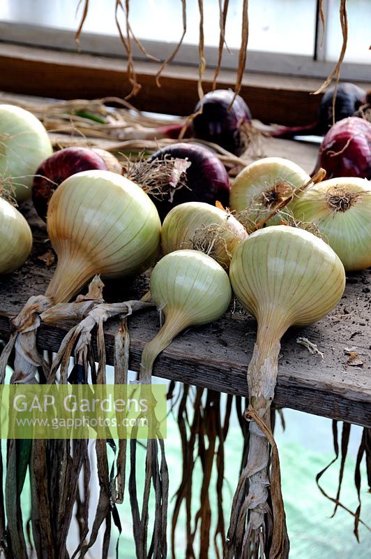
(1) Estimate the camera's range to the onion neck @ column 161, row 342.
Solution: 27.4in
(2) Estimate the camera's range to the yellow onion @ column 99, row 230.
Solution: 28.9in
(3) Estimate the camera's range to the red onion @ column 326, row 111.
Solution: 42.5in
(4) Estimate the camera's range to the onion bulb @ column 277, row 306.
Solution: 26.9in
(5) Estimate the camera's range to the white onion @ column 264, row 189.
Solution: 32.4in
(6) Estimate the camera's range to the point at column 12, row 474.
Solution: 28.8in
